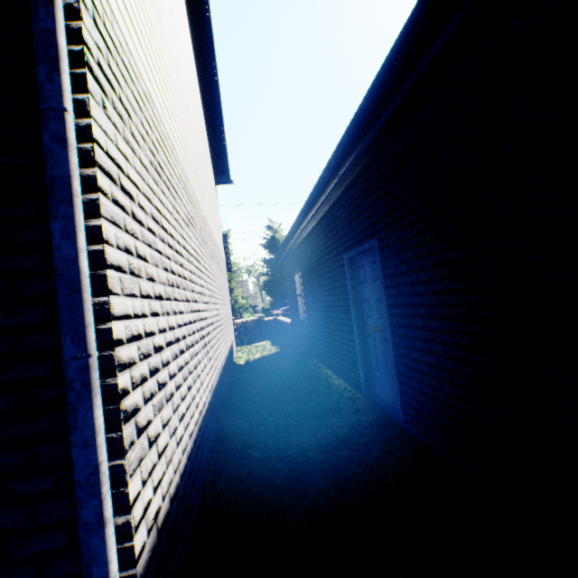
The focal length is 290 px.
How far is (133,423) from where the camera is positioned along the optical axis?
137cm

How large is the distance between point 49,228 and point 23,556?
1.36 metres

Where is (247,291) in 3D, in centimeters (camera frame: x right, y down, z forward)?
(-736, 40, 5062)

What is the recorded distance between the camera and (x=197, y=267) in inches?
155

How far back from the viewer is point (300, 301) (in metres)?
9.55

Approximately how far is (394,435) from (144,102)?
4.28m

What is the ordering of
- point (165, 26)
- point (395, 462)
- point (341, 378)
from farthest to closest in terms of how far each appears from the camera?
point (341, 378), point (165, 26), point (395, 462)

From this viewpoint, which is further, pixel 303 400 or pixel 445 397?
pixel 303 400

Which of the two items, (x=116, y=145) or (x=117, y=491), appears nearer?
(x=117, y=491)

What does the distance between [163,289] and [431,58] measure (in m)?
2.61

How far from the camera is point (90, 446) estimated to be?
113cm

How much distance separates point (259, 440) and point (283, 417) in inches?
29.2

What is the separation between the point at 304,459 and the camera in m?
3.10

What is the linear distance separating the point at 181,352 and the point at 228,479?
1553mm

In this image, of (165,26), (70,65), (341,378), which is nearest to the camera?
(70,65)

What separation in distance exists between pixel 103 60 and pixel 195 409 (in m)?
2.66

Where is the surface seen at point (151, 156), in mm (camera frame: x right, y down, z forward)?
(-1080, -1037, 2266)

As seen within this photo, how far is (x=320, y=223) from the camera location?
19.7ft

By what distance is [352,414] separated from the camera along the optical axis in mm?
4301

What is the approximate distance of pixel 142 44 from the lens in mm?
2412

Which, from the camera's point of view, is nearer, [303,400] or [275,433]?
[275,433]

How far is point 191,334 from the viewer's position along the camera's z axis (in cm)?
296

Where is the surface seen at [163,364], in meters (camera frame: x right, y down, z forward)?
(-0.84, 0.50, 1.92)
